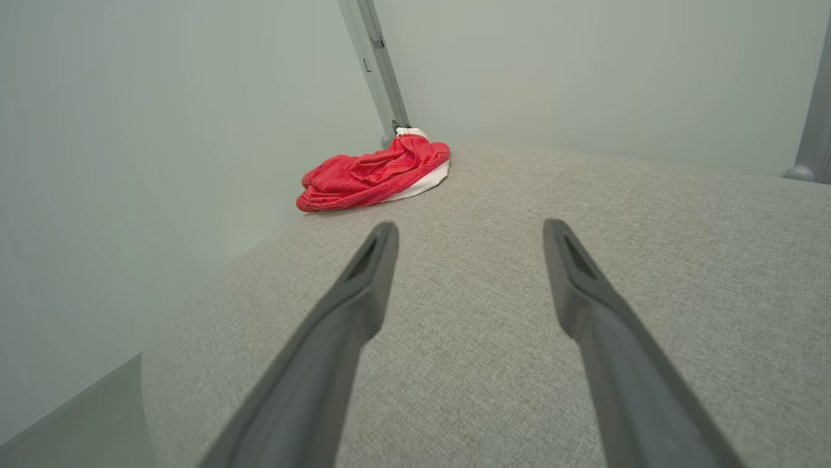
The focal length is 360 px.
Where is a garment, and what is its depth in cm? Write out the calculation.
Location: (372, 173)
Edges: (299, 209), (445, 144)
Apparent span = sqrt((445 - 299)**2 + (209 - 144)**2) = 160 px
Physical span ~ 22.2 cm
Depth = focal length * physical span / apparent span = 360 * 22.2 / 160 = 50.0 cm
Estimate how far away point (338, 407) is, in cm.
6.6
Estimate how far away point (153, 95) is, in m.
0.70
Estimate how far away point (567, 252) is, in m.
0.10
